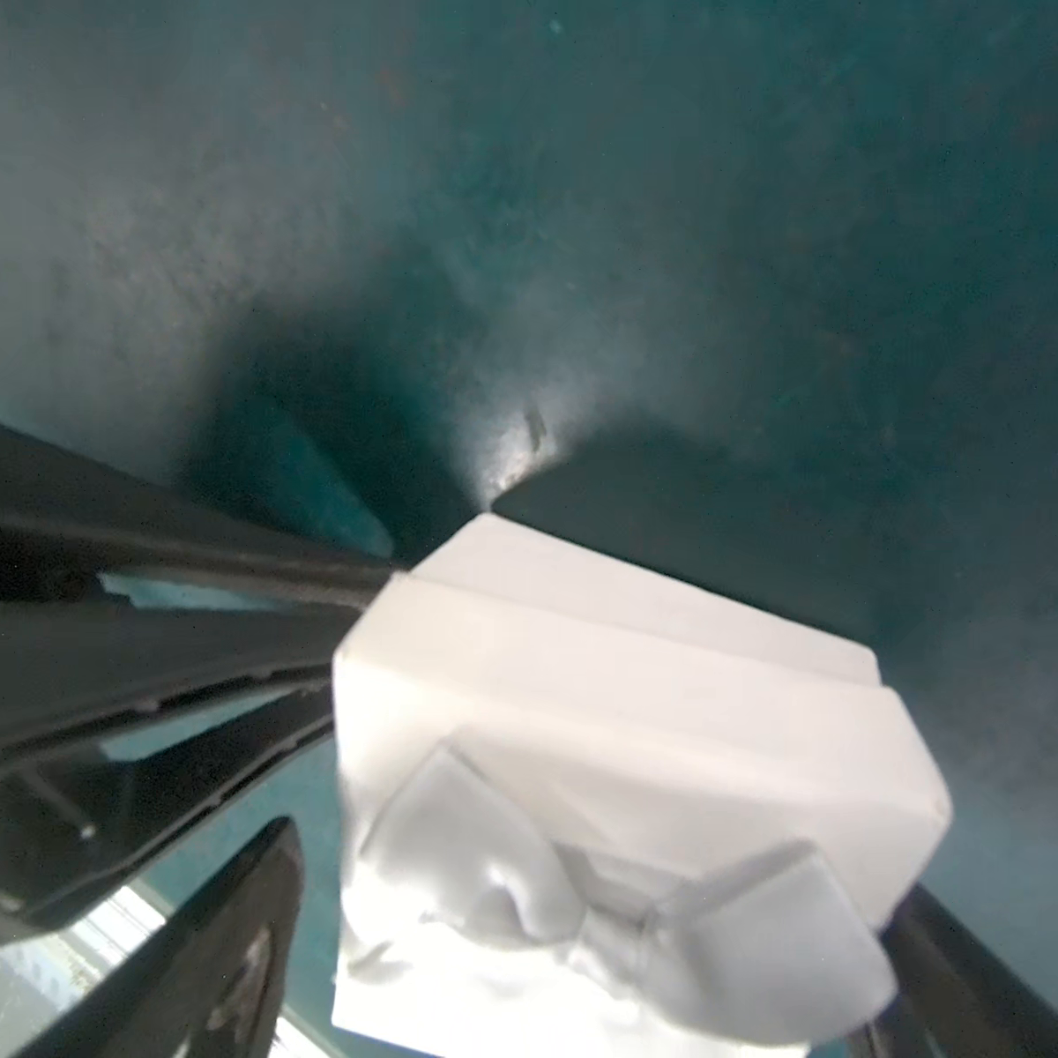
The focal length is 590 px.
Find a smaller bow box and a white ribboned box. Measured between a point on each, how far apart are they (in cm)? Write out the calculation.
Smaller bow box: pixel (650, 809), depth: about 7.1 cm
White ribboned box: pixel (691, 733), depth: about 7.2 cm
Gap across the image: about 1.0 cm
Depth gap = 7.2 - 7.1 = 0.1 cm
Straight-line distance = sqrt(gap across the image^2 + depth gap^2) = sqrt(1.0^2 + 0.1^2) = 1.0 cm
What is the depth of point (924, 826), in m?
0.07
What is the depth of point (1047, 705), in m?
0.09
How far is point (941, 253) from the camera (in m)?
0.08
